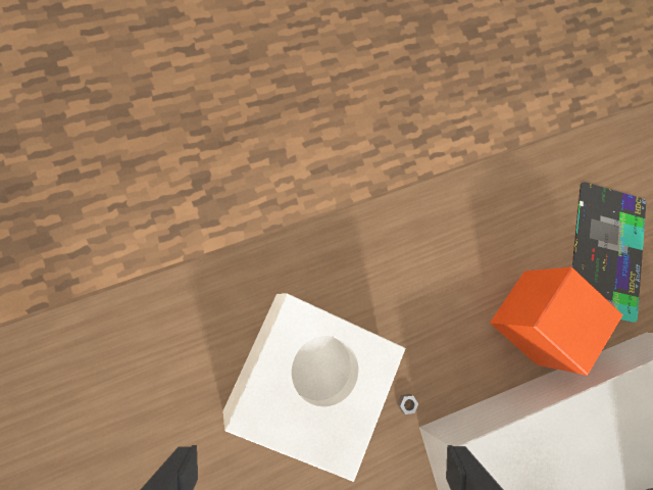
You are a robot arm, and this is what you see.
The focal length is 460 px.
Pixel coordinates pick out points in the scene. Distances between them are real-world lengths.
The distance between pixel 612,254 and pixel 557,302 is 9 centimetres.
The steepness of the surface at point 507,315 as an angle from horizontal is 90°.
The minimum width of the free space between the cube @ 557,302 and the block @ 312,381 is 7 centimetres.
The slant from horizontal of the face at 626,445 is 0°.
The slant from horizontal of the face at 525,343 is 90°.
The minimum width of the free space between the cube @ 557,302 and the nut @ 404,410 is 7 centimetres.
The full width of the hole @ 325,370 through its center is 3 centimetres.
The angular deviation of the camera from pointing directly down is 15°.
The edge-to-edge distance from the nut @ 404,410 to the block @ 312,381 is 2 centimetres.
